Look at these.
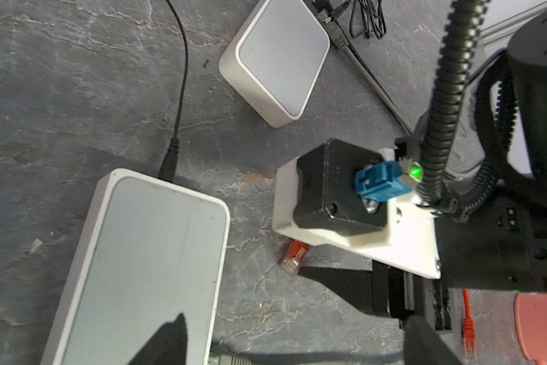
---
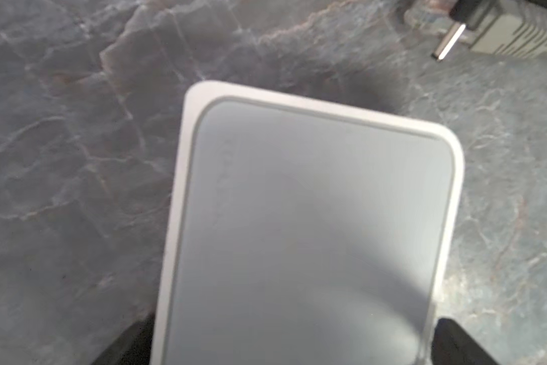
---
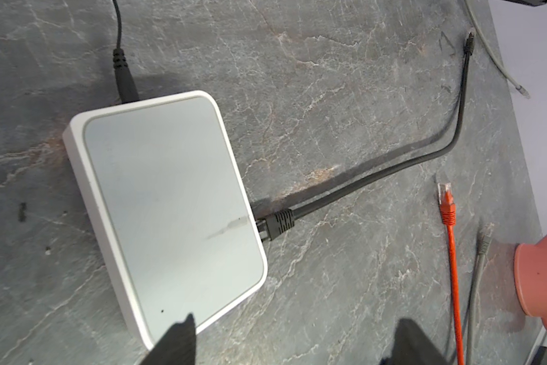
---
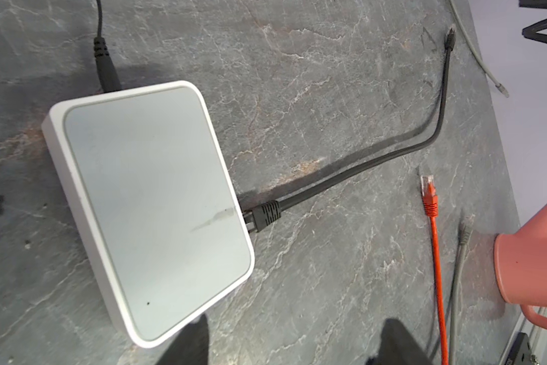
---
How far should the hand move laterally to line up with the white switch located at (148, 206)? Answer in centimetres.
left by 6.2

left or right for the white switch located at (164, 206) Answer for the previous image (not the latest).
left

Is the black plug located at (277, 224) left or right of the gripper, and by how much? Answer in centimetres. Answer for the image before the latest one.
left by 0.4

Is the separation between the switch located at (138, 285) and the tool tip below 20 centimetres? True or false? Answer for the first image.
true

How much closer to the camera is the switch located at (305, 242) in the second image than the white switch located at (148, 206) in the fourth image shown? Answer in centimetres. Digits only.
7.5

